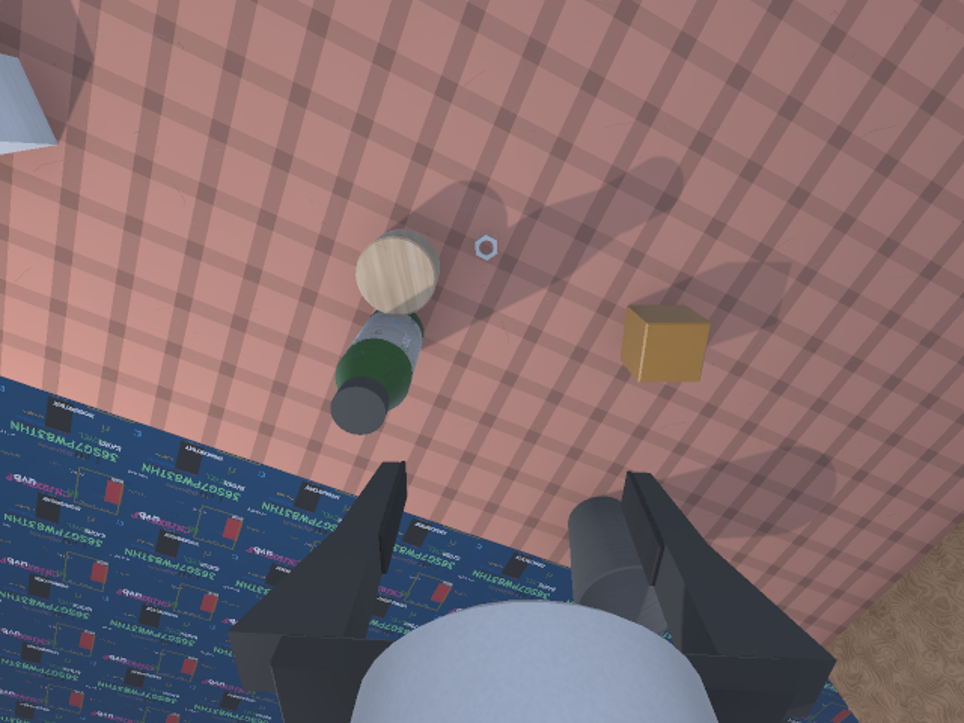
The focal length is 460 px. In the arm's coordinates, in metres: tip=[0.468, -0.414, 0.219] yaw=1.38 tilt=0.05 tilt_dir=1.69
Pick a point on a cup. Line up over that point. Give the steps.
Cup: pixel (606, 555)
Going straight down, the gripper lands at: (489, 291)
Offset right in the image ≈ 0.098 m
Offset up in the image ≈ -0.191 m
Image right, in the arm's axes = (cos(yaw), sin(yaw)) = (cos(1.38), sin(1.38)) = (0.190, 0.982)
Image up, in the arm's axes = (-sin(yaw), cos(yaw)) = (-0.982, 0.190)
Move = offset right * image right + offset up * image up = 0.098 * (0.190, 0.982) + (-0.191) * (-0.982, 0.190) = (0.206, 0.060) m
Target = tip + move = (0.468, -0.414) + (0.206, 0.060) = (0.674, -0.354) m
Length of the move = sqrt(0.206^2 + 0.060^2) = 0.215 m
Already lined up (within 0.02 m)? 0.215 >= 0.02, so no
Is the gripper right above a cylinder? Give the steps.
Cylinder: pixel (398, 271)
Going straight down, the gripper lands at: (489, 291)
Offset right in the image ≈ -0.064 m
Offset up in the image ≈ 0.021 m
Image right, in the arm's axes = (cos(yaw), sin(yaw)) = (cos(1.38), sin(1.38)) = (0.190, 0.982)
Image up, in the arm's axes = (-sin(yaw), cos(yaw)) = (-0.982, 0.190)
Move = offset right * image right + offset up * image up = -0.064 * (0.190, 0.982) + 0.021 * (-0.982, 0.190) = (-0.033, -0.059) m
Target = tip + move = (0.468, -0.414) + (-0.033, -0.059) = (0.435, -0.473) m
Length of the move = sqrt((-0.033)^2 + (-0.059)^2) = 0.068 m
Lined up (within 0.02 m)? 0.068 >= 0.02, so no
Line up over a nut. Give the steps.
Nut: pixel (494, 247)
Going straight down, the gripper lands at: (489, 291)
Offset right in the image ≈ 0.001 m
Offset up in the image ≈ 0.035 m
Image right, in the arm's axes = (cos(yaw), sin(yaw)) = (cos(1.38), sin(1.38)) = (0.190, 0.982)
Image up, in the arm's axes = (-sin(yaw), cos(yaw)) = (-0.982, 0.190)
Move = offset right * image right + offset up * image up = 0.001 * (0.190, 0.982) + 0.035 * (-0.982, 0.190) = (-0.034, 0.008) m
Target = tip + move = (0.468, -0.414) + (-0.034, 0.008) = (0.434, -0.406) m
Length of the move = sqrt((-0.034)^2 + 0.008^2) = 0.035 m
Already lined up (within 0.02 m)? 0.035 >= 0.02, so no
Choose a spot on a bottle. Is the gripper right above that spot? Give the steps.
Bottle: pixel (375, 371)
Going straight down, the gripper lands at: (489, 291)
Offset right in the image ≈ -0.068 m
Offset up in the image ≈ -0.022 m
Image right, in the arm's axes = (cos(yaw), sin(yaw)) = (cos(1.38), sin(1.38)) = (0.190, 0.982)
Image up, in the arm's axes = (-sin(yaw), cos(yaw)) = (-0.982, 0.190)
Move = offset right * image right + offset up * image up = -0.068 * (0.190, 0.982) + (-0.022) * (-0.982, 0.190) = (0.009, -0.071) m
Target = tip + move = (0.468, -0.414) + (0.009, -0.071) = (0.477, -0.485) m
Length of the move = sqrt(0.009^2 + (-0.071)^2) = 0.072 m
Lined up (within 0.02 m)? 0.072 >= 0.02, so no
